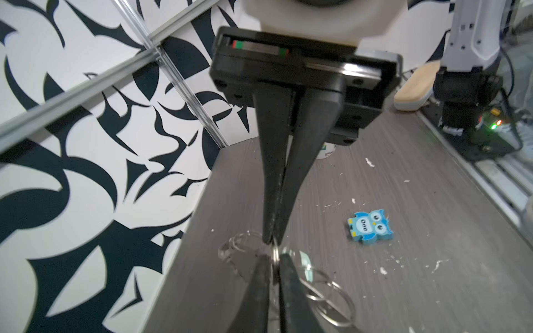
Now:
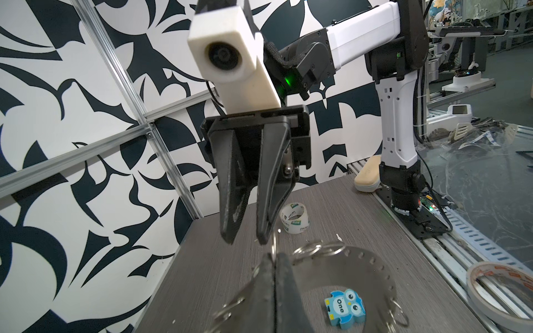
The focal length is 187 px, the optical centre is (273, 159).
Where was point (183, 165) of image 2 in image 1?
[201, 93]
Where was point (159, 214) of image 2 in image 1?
[187, 143]
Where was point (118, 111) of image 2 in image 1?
[120, 34]
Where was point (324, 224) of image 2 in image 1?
[353, 148]
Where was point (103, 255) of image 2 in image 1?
[145, 179]
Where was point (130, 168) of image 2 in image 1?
[149, 99]
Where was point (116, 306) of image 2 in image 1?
[166, 217]
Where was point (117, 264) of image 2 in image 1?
[158, 186]
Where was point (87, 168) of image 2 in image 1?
[106, 100]
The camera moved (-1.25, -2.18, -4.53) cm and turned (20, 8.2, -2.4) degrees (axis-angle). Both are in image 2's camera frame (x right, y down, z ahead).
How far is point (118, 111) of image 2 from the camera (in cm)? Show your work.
Same point in image 1: (120, 34)
Lens distortion: small, but non-square pixels can throw off triangulation
Depth ≈ 63.4 cm
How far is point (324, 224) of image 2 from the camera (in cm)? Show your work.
Same point in image 1: (353, 148)
Lens distortion: small
Without the rotation = (353, 148) rotated by (-20, -8.2, 2.4) degrees = (324, 217)
Disparity in y = 217 − 224 = -7 px, too small to triangulate
Depth ≈ 56.7 cm
